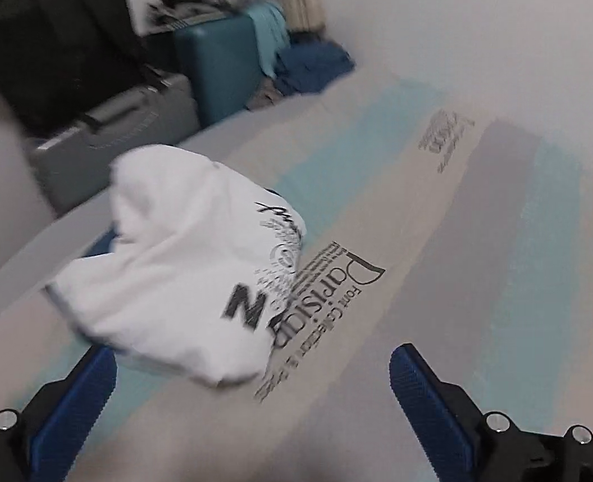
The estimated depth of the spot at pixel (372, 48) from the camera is 89.5 cm.
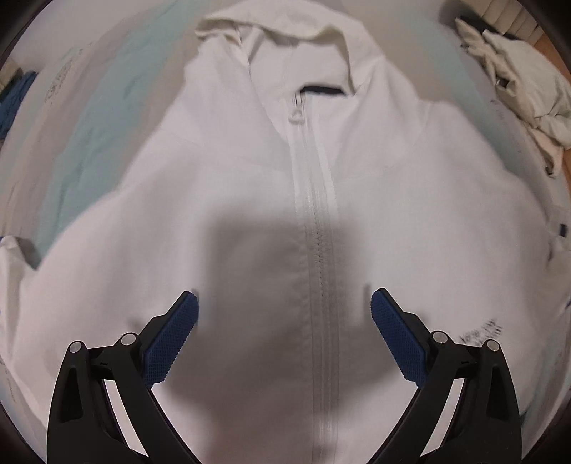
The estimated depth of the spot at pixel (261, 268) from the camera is 11.1 cm.
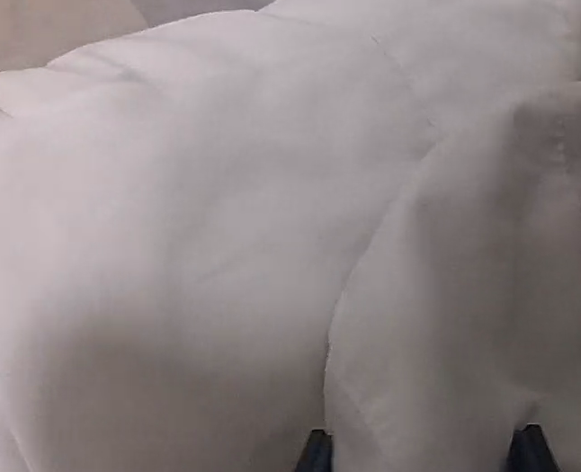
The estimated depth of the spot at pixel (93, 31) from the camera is 24.5 cm.
